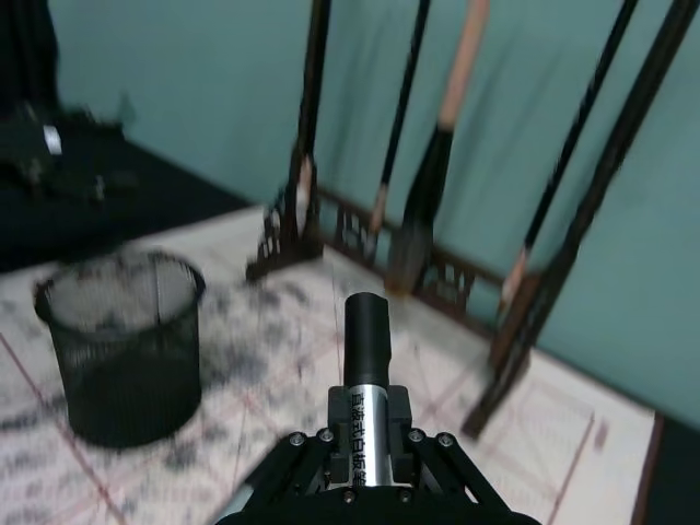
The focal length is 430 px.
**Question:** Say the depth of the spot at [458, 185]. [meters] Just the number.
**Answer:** 0.442

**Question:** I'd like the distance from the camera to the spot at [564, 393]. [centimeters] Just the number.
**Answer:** 31.6

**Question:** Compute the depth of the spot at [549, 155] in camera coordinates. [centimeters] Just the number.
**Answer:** 38.2

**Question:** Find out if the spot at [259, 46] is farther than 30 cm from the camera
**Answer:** Yep

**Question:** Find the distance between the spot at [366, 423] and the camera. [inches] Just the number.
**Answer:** 5.9

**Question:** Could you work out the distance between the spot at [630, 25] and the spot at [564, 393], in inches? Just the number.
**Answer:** 11.0

